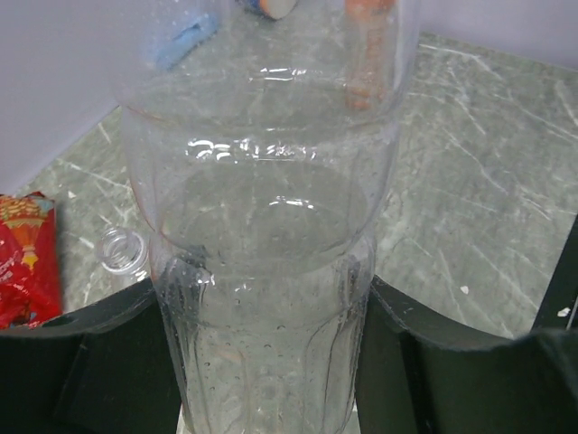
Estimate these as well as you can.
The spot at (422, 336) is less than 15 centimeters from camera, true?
yep
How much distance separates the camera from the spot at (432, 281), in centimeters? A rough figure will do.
41 centimeters
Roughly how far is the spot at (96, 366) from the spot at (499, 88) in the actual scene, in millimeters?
648 millimeters
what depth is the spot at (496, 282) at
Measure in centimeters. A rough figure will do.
40 centimeters
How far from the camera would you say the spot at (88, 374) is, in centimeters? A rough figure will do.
7 centimeters
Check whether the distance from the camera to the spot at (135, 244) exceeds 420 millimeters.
nope
